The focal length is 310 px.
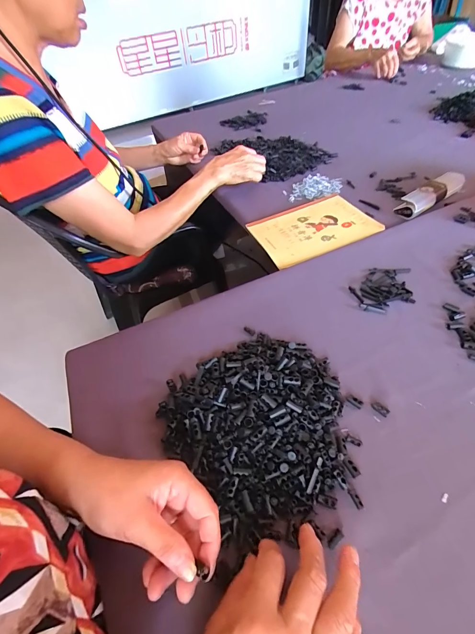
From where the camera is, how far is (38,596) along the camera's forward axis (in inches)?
7.43

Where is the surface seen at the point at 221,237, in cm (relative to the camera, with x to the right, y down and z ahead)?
(-4.0, -19.5, 75.8)

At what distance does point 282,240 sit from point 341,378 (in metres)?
0.288

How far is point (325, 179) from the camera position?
708mm

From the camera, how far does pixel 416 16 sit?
4.565 ft

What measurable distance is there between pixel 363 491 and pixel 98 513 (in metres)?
0.237

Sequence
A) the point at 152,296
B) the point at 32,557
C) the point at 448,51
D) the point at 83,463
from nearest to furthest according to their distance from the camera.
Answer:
the point at 32,557, the point at 83,463, the point at 152,296, the point at 448,51

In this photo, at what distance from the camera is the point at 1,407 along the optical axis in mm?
312

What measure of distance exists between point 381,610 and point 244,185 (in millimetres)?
698

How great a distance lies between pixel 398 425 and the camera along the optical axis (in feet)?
1.100

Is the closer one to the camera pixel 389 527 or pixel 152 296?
pixel 389 527

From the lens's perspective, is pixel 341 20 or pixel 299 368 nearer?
pixel 299 368

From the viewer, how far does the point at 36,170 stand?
486 millimetres

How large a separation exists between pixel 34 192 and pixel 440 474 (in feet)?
2.270

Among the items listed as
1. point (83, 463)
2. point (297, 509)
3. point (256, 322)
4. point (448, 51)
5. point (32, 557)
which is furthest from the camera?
point (448, 51)

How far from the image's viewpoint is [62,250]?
710 millimetres

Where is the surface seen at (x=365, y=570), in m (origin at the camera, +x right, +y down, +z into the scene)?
(0.109, 0.217, 0.263)

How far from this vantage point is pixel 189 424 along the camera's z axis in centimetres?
33.1

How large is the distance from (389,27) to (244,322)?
170.7 centimetres

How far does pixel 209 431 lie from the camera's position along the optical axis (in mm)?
331

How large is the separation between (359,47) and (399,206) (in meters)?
1.270

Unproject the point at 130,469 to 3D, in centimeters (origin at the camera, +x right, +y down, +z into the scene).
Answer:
(-9.0, 12.8, 25.9)

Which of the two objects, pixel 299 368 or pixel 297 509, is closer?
pixel 297 509
